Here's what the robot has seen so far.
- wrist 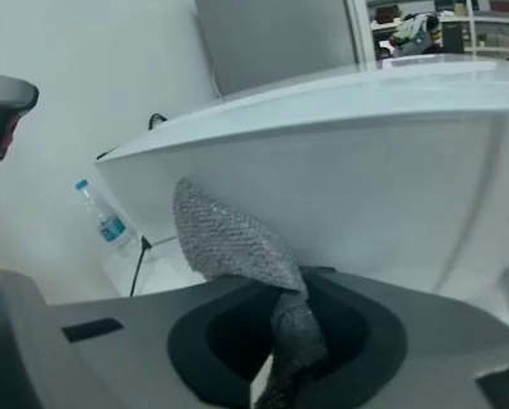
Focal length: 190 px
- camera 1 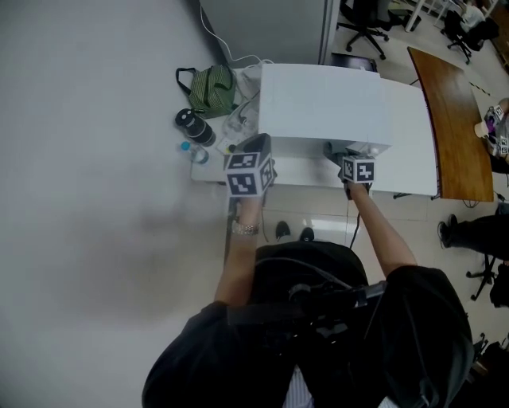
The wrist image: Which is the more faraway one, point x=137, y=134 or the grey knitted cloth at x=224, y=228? point x=137, y=134
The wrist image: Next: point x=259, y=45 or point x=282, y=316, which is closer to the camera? point x=282, y=316
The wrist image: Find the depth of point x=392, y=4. 1499 mm
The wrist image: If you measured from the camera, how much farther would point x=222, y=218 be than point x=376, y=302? 38 mm
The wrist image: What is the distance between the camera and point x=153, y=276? 413 mm
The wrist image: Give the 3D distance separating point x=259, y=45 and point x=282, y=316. 710 mm
